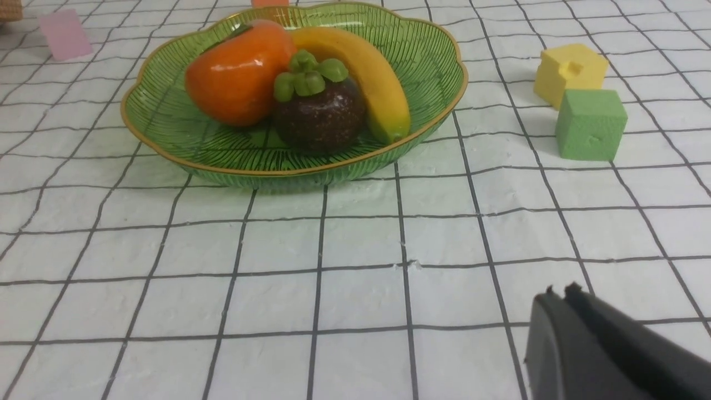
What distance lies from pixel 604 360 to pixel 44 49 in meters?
0.615

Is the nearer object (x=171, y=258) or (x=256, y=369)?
(x=256, y=369)

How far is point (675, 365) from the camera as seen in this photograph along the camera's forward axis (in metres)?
0.077

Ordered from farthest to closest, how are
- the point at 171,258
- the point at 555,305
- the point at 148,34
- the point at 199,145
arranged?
1. the point at 148,34
2. the point at 199,145
3. the point at 171,258
4. the point at 555,305

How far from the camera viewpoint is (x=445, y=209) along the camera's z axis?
1.034 feet

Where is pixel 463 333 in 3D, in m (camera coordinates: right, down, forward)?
(0.048, 0.061, 0.250)

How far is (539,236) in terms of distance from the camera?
0.294m

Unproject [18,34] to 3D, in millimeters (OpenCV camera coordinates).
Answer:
(-388, -194, 560)

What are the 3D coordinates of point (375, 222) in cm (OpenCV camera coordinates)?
(0.5, 0.8, 31.0)

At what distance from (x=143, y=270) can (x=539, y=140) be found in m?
0.276

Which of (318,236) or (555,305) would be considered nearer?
(555,305)

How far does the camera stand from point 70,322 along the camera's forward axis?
0.887 ft

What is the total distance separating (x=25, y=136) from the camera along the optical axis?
0.406 meters

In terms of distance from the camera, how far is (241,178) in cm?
30.1

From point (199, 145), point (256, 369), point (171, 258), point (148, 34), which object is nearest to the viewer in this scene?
point (256, 369)

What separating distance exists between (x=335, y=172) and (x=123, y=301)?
0.449ft

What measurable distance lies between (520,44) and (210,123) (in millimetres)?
291

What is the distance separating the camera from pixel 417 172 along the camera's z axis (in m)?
0.344

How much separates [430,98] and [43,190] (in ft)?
0.918

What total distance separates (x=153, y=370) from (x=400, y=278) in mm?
132

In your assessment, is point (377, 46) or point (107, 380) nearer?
point (107, 380)

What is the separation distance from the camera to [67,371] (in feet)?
0.815

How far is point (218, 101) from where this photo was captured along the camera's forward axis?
0.348 m
